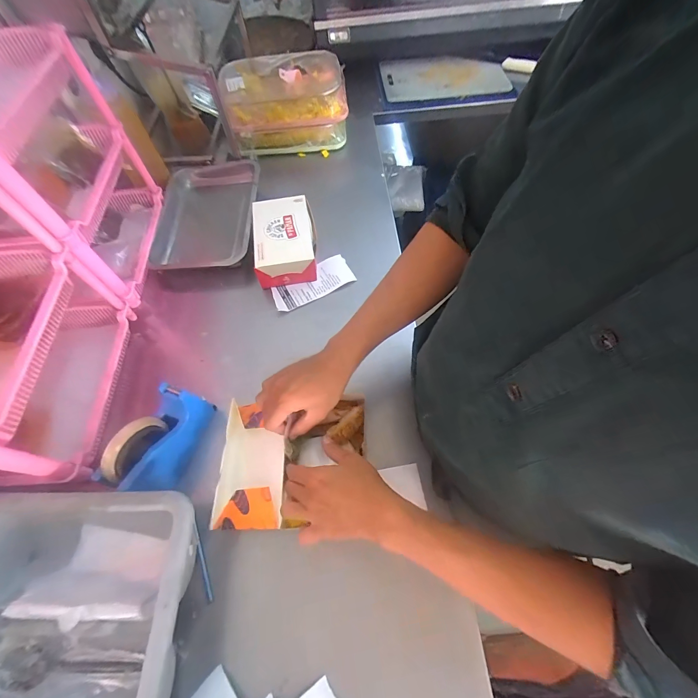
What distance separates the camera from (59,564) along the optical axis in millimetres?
443

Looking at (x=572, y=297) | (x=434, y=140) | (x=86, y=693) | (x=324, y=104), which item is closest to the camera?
(x=572, y=297)

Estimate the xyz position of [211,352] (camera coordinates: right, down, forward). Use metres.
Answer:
(-0.245, 0.007, 0.599)

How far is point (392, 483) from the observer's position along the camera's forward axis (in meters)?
0.462

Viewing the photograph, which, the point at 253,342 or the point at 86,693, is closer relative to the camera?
the point at 86,693

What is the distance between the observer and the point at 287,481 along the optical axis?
434 millimetres

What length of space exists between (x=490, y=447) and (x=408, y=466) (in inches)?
8.91

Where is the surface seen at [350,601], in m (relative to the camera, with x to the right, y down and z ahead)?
(0.002, 0.327, 0.439)

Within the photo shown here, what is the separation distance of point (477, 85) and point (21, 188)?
3.748ft

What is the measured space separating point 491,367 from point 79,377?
2.214 ft

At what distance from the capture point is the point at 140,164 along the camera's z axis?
0.676 meters

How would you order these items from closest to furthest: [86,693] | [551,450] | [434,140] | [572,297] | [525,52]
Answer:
[572,297]
[551,450]
[86,693]
[525,52]
[434,140]

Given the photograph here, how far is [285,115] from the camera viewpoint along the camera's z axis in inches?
31.02

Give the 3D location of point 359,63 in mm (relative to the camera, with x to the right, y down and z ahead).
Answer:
(27, -753, 890)

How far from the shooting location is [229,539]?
1.552 feet

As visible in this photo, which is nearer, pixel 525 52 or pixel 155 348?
pixel 155 348

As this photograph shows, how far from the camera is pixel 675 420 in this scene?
0.491ft

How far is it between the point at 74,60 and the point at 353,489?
737 millimetres

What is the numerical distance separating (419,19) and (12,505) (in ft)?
4.191

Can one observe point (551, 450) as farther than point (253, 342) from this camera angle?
No

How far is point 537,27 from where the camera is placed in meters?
0.927

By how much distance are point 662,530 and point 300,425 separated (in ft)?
1.116

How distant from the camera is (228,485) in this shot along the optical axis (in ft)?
1.454
